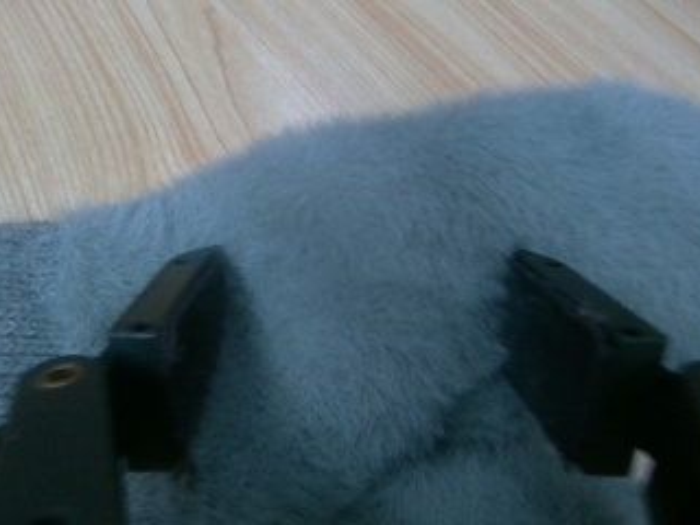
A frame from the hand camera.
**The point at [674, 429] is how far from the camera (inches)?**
2.6in.

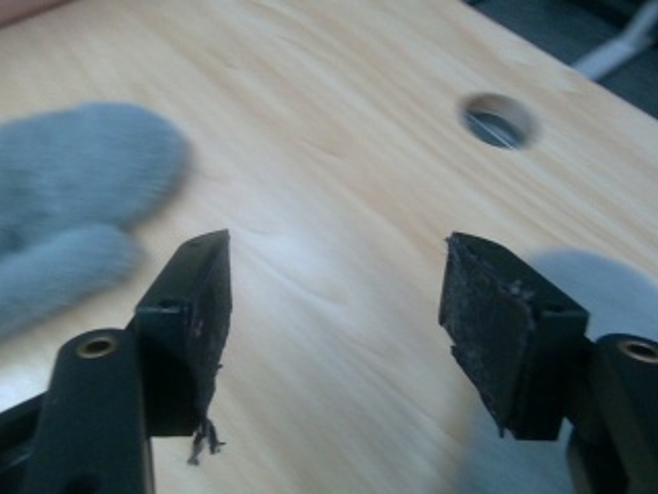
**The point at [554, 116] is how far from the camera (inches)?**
12.0in.

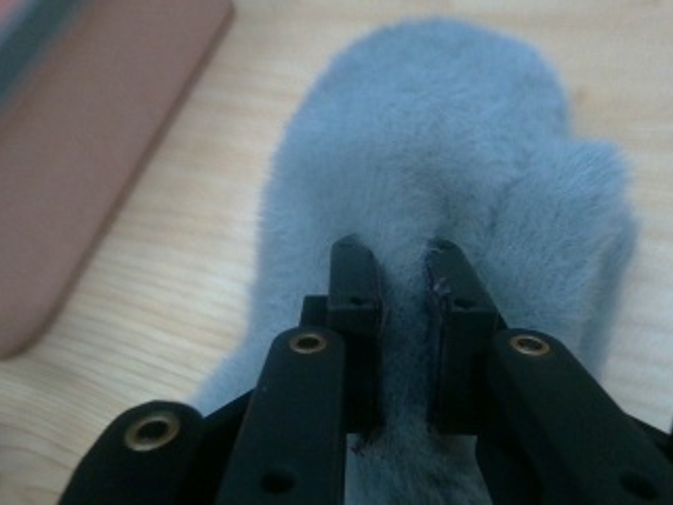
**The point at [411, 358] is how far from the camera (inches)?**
3.6in.

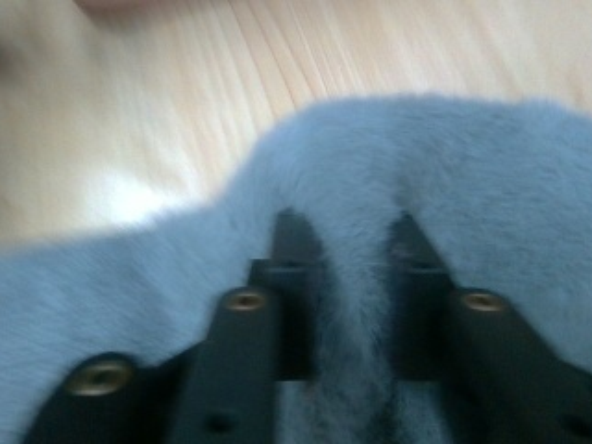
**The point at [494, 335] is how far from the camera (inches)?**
2.4in.

